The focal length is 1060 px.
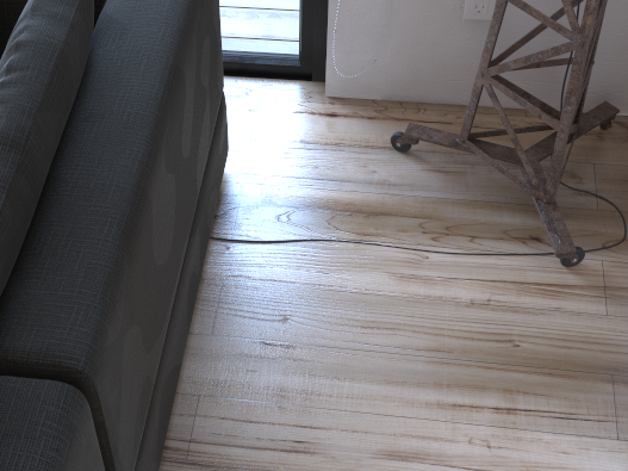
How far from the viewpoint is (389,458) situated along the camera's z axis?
1.86 meters

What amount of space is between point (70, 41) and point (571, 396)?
3.57 ft

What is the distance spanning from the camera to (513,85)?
7.26 feet

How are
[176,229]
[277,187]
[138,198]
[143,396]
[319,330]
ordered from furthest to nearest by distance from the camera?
1. [277,187]
2. [319,330]
3. [176,229]
4. [143,396]
5. [138,198]

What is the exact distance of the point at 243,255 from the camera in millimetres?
2177

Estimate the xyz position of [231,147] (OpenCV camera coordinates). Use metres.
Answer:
(-0.19, -0.20, 2.39)

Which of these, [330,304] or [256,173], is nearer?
[330,304]

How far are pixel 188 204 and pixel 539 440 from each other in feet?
2.45

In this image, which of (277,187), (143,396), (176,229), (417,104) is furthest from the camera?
(417,104)

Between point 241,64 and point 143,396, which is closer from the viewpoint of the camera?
point 143,396

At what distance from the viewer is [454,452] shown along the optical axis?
6.16 ft

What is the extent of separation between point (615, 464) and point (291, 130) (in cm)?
103

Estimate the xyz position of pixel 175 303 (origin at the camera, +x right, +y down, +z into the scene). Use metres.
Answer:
(-0.24, 0.12, 1.83)

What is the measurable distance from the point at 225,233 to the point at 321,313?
0.95 feet

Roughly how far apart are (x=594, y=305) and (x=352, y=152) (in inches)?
24.6

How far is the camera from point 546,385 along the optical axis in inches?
77.8

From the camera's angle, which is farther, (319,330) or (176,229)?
(319,330)

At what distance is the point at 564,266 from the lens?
2.16m

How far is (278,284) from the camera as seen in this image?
2.13 metres

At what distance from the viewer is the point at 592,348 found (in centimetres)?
204

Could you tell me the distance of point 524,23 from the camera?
2.32m

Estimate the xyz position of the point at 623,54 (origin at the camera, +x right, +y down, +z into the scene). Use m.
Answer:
(0.66, -0.38, 2.36)

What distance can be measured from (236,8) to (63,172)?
1059 millimetres
